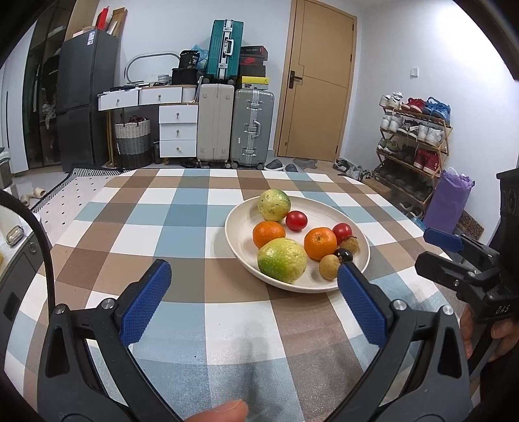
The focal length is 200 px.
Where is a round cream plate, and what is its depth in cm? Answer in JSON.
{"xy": [244, 217], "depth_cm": 29.5}
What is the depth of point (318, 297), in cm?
19.2
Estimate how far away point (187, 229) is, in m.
0.272
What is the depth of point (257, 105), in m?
1.547
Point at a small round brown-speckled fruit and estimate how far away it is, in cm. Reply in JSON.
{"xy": [328, 266], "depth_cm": 20.3}
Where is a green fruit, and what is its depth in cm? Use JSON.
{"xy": [282, 260], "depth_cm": 17.9}
